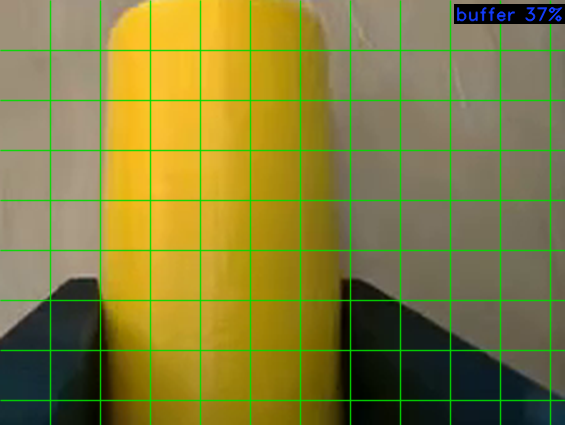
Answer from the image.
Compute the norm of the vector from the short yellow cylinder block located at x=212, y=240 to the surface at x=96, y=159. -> ~0.038 m.
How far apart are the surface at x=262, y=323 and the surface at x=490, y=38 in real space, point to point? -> ~0.064 m.
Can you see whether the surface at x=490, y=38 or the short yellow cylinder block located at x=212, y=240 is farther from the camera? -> The surface at x=490, y=38.
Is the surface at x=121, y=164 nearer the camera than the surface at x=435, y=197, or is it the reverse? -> The surface at x=121, y=164.
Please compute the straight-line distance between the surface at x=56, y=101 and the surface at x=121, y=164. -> ~0.032 m.
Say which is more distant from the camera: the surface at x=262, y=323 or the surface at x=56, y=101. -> The surface at x=56, y=101.
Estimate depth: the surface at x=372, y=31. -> ~0.129 m.
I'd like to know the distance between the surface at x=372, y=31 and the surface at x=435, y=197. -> ~0.028 m.
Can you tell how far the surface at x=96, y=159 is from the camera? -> ~0.122 m.
